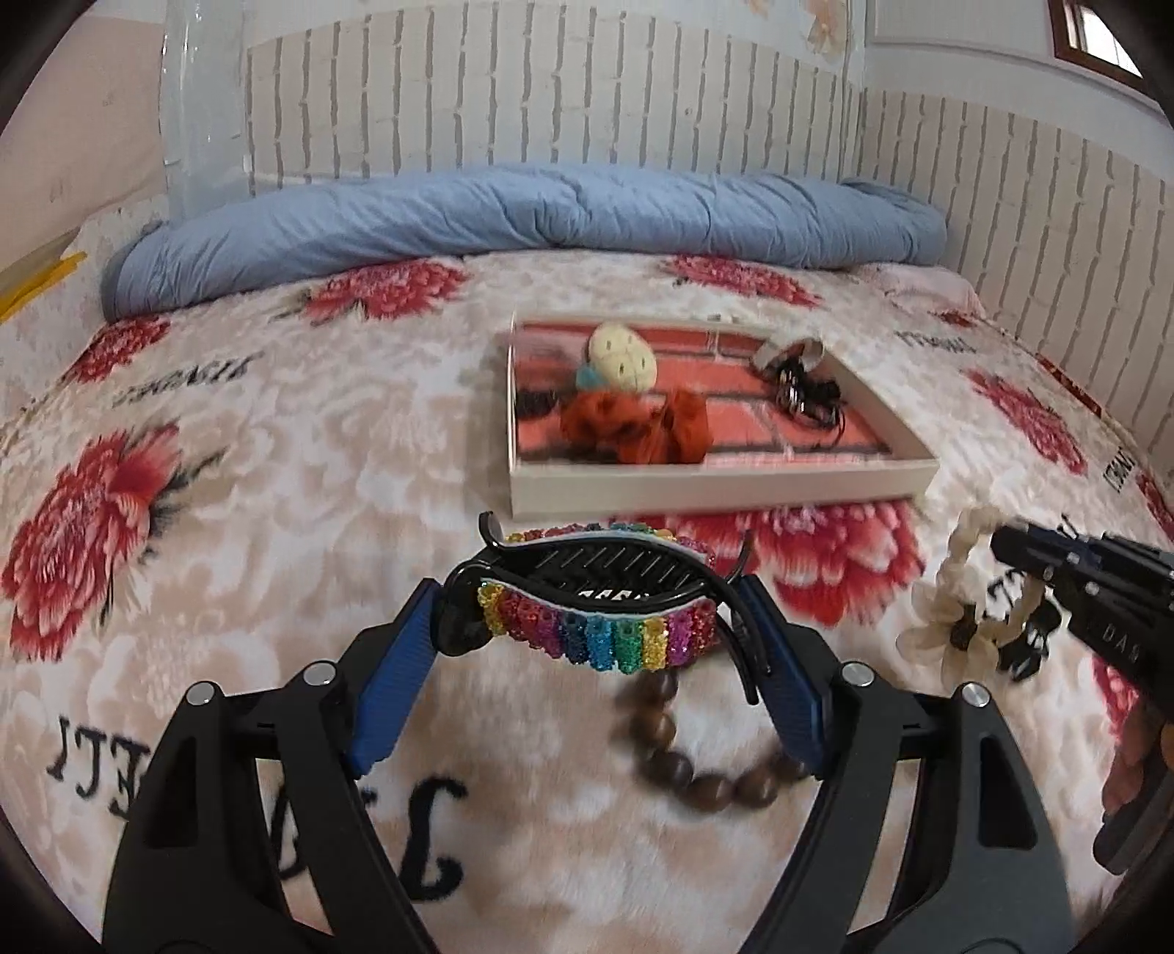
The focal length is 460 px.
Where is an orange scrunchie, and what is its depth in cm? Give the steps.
Location: (670, 432)
Endpoints: (561, 426), (708, 426)
Span in pixels = 708 - 561 = 147 px
Actual span ~ 9.1 cm
Distance = focal length * actual span / span in pixels = 460 * 9.1 / 147 = 28.5 cm
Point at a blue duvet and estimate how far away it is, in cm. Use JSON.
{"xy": [271, 240], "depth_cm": 56.4}
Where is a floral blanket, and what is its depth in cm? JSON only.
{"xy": [234, 488], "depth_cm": 24.7}
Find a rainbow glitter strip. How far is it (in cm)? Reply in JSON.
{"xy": [605, 641], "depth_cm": 9.1}
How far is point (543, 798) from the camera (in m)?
0.141
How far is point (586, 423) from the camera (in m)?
0.263
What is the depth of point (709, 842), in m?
0.128
